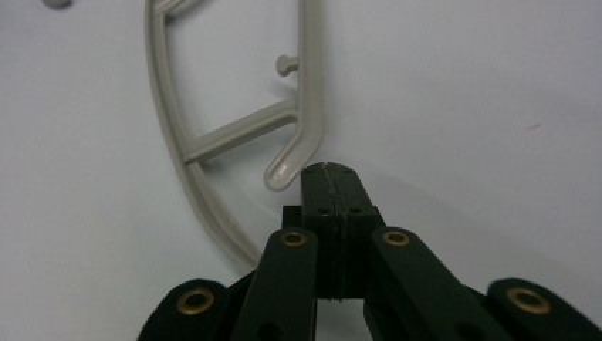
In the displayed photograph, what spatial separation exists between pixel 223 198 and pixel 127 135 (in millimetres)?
63

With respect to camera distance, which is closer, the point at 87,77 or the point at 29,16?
the point at 87,77

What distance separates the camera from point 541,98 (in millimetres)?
128

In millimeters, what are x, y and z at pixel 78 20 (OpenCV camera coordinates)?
(-140, -94, 193)

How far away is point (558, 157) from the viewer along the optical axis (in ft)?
0.382

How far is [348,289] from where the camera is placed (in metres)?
0.077

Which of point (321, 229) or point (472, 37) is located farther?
point (472, 37)

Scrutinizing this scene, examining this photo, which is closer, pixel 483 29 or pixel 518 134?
pixel 518 134

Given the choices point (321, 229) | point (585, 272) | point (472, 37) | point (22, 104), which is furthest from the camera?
point (22, 104)

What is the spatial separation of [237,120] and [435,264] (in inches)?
4.17

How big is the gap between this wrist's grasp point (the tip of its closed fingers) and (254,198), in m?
0.031

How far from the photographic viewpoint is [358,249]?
0.076m

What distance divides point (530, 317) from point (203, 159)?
0.120 metres

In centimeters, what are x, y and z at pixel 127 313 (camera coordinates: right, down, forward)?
(-6.4, 5.2, 11.2)

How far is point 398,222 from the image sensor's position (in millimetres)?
114

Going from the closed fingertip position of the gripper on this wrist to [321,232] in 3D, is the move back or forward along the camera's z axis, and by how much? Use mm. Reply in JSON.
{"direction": "back", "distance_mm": 37}

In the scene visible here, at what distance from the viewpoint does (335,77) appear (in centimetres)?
14.7

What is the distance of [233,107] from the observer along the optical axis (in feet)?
0.483

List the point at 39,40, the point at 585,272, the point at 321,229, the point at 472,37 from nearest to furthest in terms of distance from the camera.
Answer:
the point at 321,229 → the point at 585,272 → the point at 472,37 → the point at 39,40

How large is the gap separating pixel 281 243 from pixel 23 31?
0.236 m

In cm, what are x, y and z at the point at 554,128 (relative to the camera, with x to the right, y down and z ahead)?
(10.1, -1.7, 12.2)

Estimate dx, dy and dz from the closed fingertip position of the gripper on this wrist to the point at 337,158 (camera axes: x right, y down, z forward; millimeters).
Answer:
(6, -11, 16)

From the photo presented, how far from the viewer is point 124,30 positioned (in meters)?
0.183

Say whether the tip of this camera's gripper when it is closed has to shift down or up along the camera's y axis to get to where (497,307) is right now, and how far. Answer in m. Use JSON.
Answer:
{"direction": "down", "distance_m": 0.019}

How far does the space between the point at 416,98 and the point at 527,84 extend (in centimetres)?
4.7

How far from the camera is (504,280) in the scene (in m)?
0.060

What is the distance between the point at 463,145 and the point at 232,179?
0.096m
